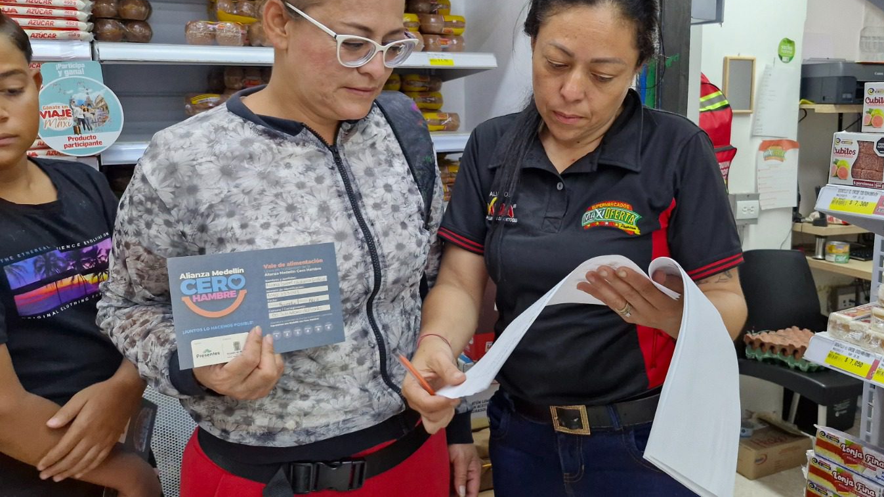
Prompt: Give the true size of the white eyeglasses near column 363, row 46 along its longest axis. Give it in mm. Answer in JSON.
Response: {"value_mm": 150}

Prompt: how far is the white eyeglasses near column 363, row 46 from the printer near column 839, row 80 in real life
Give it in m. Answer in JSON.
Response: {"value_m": 2.394}

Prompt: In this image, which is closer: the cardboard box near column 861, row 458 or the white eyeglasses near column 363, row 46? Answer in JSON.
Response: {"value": "white eyeglasses"}

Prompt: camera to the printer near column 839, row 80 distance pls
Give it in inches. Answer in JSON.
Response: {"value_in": 121.3}

